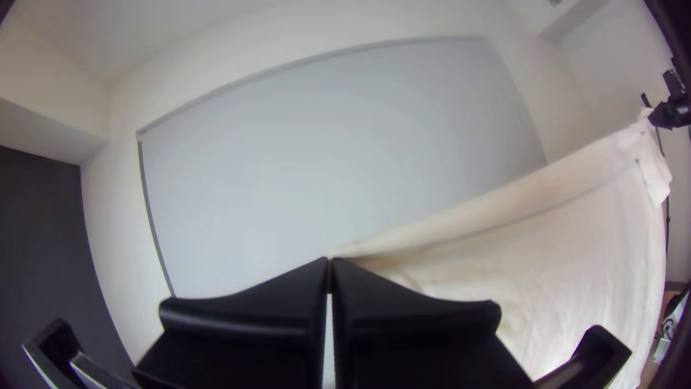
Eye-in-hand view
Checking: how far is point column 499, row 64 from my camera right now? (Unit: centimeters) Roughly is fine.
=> 89 cm
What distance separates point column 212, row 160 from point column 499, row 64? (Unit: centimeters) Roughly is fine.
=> 143 cm
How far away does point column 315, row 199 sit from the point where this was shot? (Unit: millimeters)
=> 887 mm
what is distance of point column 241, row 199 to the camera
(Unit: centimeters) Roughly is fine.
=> 90 cm
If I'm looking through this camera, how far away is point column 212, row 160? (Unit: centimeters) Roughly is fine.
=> 92 cm
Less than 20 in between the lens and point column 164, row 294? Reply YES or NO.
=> NO
